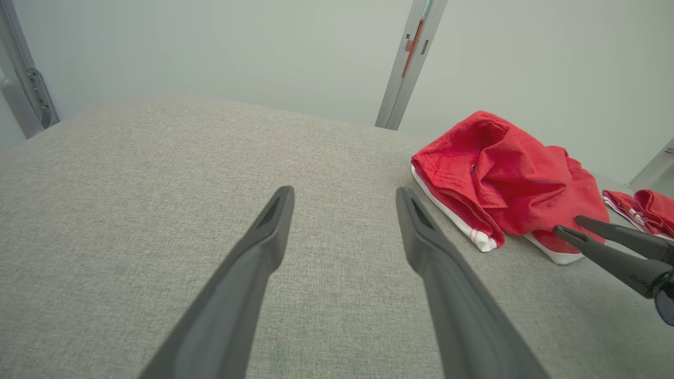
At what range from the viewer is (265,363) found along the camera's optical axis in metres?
0.15

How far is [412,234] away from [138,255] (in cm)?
19.8

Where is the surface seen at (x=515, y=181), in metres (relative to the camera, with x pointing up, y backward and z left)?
(-0.001, -0.254, -0.181)

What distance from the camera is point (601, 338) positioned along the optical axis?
0.676 ft

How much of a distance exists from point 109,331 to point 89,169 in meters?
0.17

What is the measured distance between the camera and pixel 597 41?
639 millimetres

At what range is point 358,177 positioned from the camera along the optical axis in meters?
0.30

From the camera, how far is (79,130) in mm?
295

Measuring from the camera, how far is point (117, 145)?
27.6 centimetres

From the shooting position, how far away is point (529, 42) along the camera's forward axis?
64.7 centimetres

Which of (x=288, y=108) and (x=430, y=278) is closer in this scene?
(x=430, y=278)

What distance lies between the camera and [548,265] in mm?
255

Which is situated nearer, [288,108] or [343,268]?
[343,268]

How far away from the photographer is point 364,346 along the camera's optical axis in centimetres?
16.9

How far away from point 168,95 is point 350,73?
44.7 centimetres

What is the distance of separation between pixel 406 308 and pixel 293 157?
7.96 inches

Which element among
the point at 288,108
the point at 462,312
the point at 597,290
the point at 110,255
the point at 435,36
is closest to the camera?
the point at 462,312

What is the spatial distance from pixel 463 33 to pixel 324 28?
350 mm

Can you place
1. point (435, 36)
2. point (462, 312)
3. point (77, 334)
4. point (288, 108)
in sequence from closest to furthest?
point (462, 312) < point (77, 334) < point (435, 36) < point (288, 108)

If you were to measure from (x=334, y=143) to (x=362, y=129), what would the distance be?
0.302 ft

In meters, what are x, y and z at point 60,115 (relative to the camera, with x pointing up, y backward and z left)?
(0.200, -0.744, 0.840)

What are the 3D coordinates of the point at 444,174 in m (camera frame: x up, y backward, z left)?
(0.007, -0.274, -0.116)

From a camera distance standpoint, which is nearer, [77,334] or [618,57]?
[77,334]
